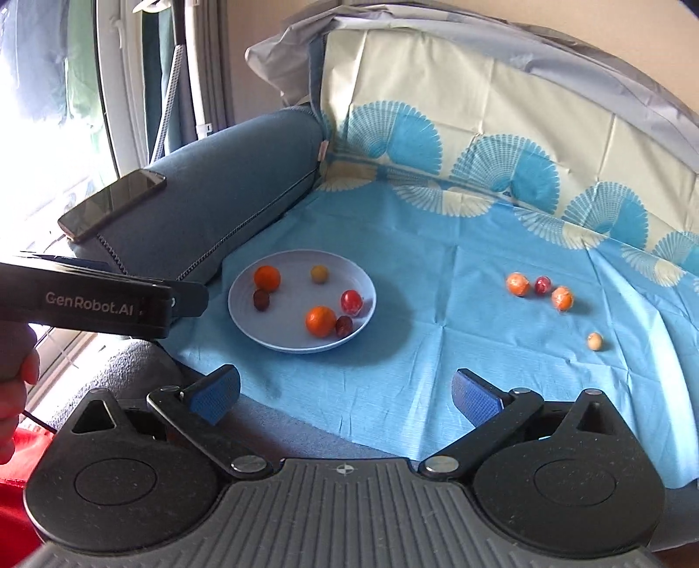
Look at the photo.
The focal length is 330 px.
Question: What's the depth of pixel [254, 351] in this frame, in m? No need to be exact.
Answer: Approximately 0.38 m

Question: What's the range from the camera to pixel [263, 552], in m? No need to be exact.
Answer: Approximately 0.04 m

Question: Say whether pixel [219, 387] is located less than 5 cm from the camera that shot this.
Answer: No

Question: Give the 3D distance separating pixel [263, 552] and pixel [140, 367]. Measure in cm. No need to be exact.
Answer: Approximately 34 cm

